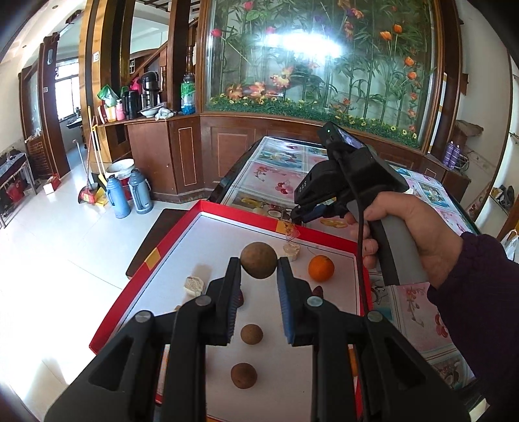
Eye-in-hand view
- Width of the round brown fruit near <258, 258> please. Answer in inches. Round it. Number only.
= 1
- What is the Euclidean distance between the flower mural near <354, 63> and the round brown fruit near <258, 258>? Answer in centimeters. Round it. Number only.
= 151
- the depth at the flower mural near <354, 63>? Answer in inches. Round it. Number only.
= 38
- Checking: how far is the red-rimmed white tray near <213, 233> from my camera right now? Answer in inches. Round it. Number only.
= 11
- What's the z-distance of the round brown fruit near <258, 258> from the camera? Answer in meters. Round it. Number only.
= 0.11
